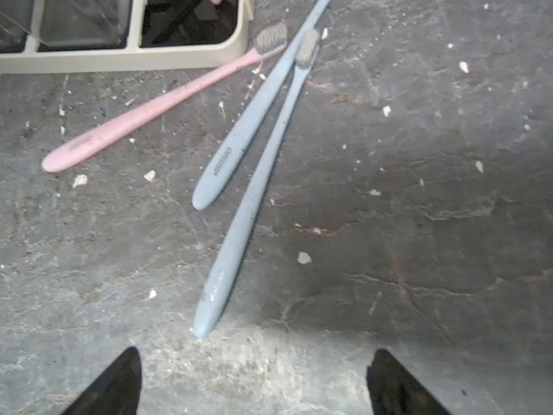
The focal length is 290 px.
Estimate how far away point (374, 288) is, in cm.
16.7
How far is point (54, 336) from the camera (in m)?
0.192
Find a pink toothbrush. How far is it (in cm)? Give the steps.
Pixel: (271, 40)
Endpoints: (42, 167), (286, 32)
Span in the image = √((286 − 42)² + (167 − 32)²) = 279 px
True span ≈ 18.1 cm
Distance = focal length × true span ÷ span in the image = 290 × 18.1 ÷ 279 = 18.8 cm
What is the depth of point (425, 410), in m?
0.075
